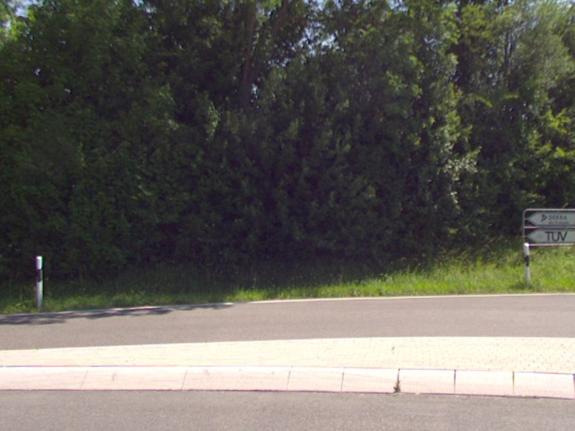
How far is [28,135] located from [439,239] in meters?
10.7

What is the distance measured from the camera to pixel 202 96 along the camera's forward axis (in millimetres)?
18504

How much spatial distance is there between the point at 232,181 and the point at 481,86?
7812mm

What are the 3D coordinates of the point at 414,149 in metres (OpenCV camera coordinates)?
(3.24, -1.63, 18.42)

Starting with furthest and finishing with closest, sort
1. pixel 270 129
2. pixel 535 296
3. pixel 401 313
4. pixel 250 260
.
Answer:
pixel 250 260
pixel 270 129
pixel 535 296
pixel 401 313

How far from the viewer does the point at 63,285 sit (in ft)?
57.4

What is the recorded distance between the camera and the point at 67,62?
17.9 meters

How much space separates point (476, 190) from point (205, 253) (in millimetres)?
7531

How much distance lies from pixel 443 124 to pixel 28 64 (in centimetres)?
1081

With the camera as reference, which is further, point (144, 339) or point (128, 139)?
point (128, 139)

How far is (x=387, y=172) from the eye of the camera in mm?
18746

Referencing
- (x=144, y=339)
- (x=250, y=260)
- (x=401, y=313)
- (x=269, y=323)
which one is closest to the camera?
(x=144, y=339)

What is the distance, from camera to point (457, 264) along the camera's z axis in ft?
61.7

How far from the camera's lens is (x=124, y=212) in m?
17.5

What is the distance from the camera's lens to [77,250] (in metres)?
17.3

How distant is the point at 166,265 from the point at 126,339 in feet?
25.5

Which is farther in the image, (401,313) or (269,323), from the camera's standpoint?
(401,313)

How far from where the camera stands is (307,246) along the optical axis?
1837cm

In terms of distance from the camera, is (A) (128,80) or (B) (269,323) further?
(A) (128,80)

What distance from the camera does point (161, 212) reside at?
17628 mm

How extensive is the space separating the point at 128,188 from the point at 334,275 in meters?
5.48

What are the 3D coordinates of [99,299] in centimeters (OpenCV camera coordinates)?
(-421, 184, 1650)

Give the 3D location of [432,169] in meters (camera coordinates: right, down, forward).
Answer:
(3.79, -1.16, 18.83)
